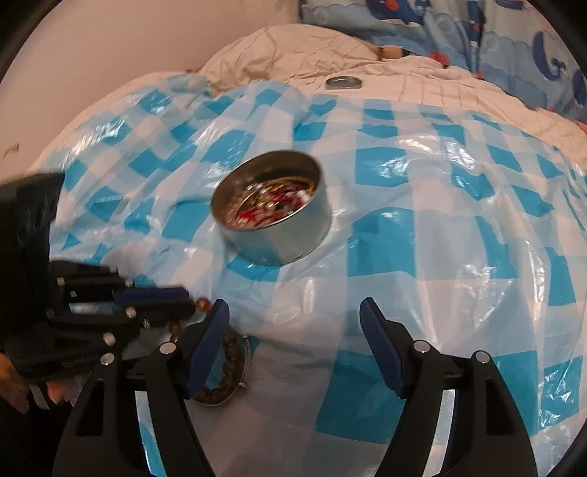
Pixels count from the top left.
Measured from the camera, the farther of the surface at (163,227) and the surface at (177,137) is the surface at (177,137).
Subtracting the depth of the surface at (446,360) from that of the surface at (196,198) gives 17 cm.
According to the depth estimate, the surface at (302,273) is 17 cm from the camera.
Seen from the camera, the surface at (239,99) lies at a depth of 32 cm.
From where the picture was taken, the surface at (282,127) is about 26 cm away.
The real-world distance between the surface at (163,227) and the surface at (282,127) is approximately 19 cm.
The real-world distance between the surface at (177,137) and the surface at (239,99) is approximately 15 cm.
